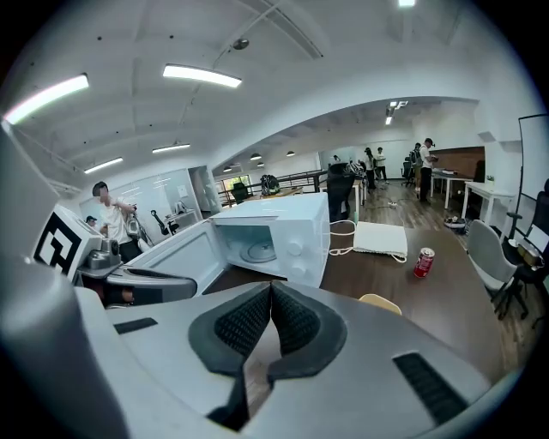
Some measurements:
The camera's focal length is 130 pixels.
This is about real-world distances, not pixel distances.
The Euclidean distance from point (355, 216) to point (177, 284) measures 2.57 m.
The Euclidean distance from point (298, 233) to point (203, 297) measures 0.25 m.
The Euclidean distance from point (202, 197) to point (222, 187) measures 1.07 m.
